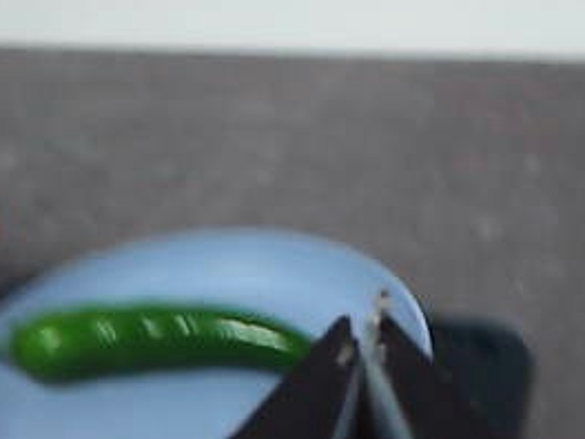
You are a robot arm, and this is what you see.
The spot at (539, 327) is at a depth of 0.454 m.
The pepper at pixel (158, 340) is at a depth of 0.429 m.
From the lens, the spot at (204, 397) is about 0.427 m away.
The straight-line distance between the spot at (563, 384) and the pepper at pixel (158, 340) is 0.171 m.
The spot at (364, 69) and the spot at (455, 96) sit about 0.093 m from each other.
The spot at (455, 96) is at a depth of 0.699 m.
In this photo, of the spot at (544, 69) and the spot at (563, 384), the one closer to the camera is the spot at (563, 384).
